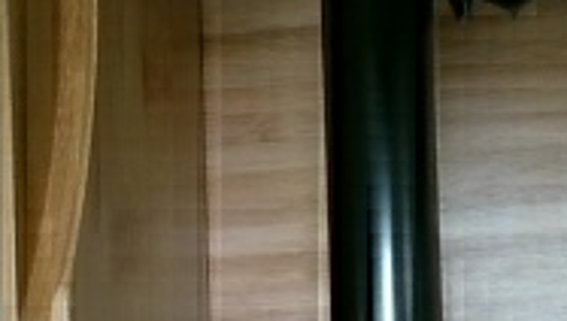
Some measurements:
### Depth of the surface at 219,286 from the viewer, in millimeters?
Approx. 241 mm

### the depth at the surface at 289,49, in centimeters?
Approx. 23.9 cm

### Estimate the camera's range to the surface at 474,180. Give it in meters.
Approx. 0.233 m

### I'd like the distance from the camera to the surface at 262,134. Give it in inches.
Approx. 9.4 in

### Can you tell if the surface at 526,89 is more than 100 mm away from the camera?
Yes

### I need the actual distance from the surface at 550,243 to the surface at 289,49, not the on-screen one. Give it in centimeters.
Approx. 8.1 cm

